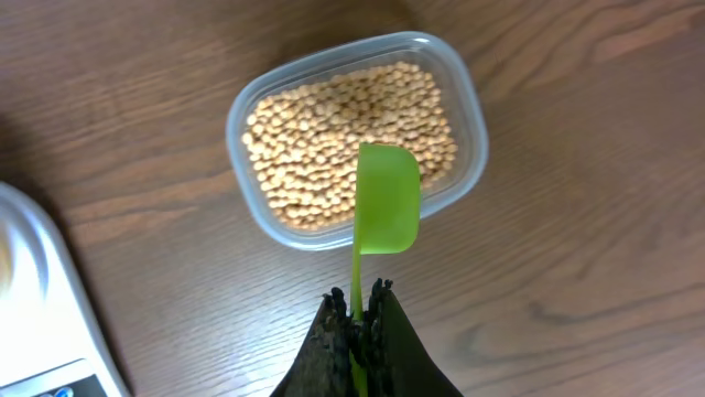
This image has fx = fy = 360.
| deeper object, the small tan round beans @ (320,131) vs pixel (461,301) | pixel (461,301) |
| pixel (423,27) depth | 30.0cm |
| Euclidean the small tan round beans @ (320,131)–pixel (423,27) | 14.3cm |
